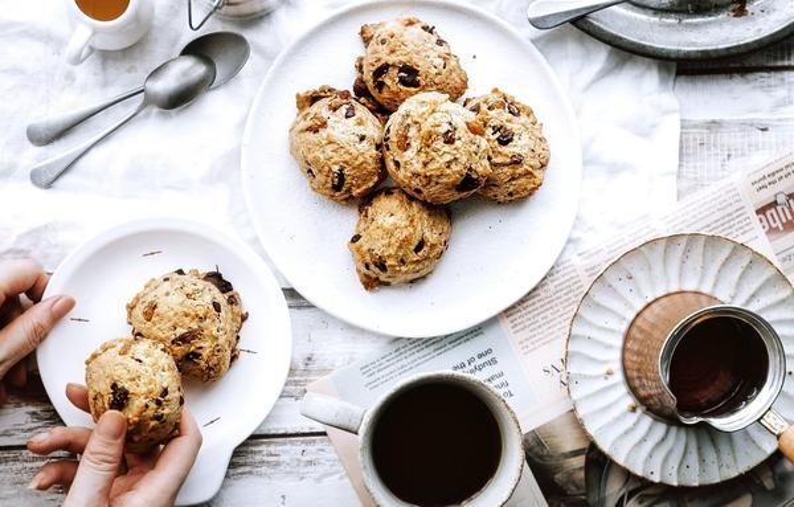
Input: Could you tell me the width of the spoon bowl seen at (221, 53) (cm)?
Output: 3.5 cm wide.
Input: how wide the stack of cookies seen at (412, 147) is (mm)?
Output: It's about 150 mm across.
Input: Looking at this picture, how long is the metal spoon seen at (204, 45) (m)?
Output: Roughly 0.145 m.
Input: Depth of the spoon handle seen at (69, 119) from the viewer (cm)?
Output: That's 77.2 cm.
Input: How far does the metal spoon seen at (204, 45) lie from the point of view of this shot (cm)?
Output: Estimated at 77.3 cm.
